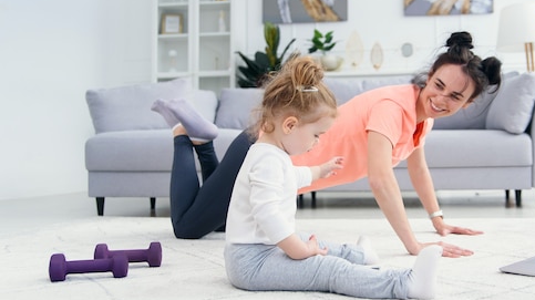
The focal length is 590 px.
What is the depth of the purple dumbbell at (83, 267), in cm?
147.7
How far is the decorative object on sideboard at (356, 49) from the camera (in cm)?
537.1
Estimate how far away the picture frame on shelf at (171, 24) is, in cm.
556.2
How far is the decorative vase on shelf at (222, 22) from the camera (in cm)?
551.2
